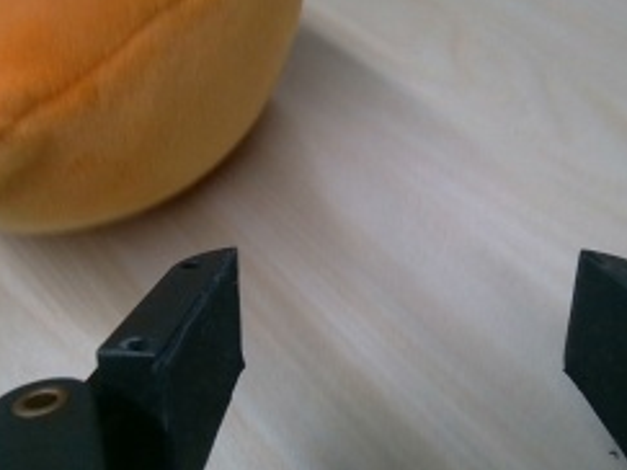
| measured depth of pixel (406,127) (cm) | 18 |
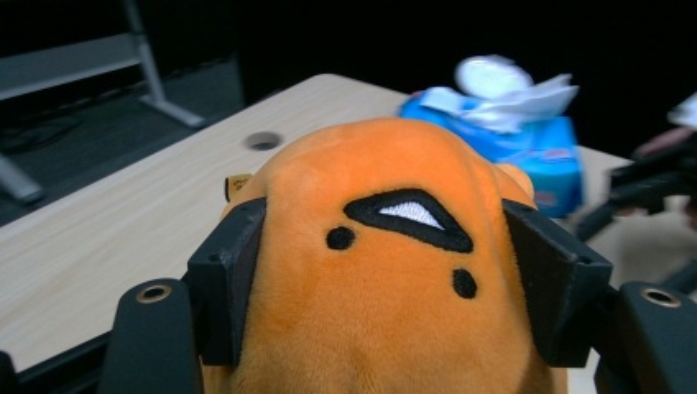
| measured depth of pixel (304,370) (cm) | 7 |
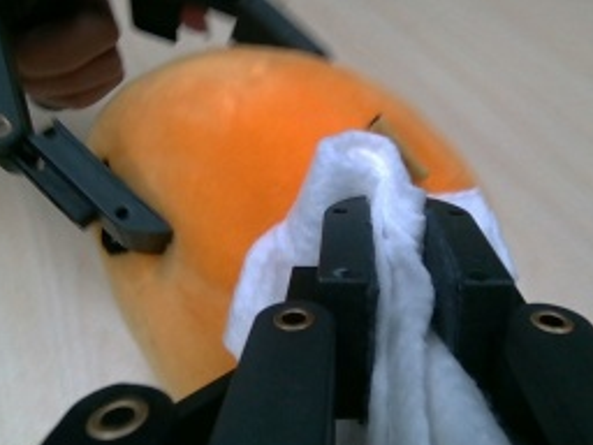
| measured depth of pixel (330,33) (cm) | 35 |
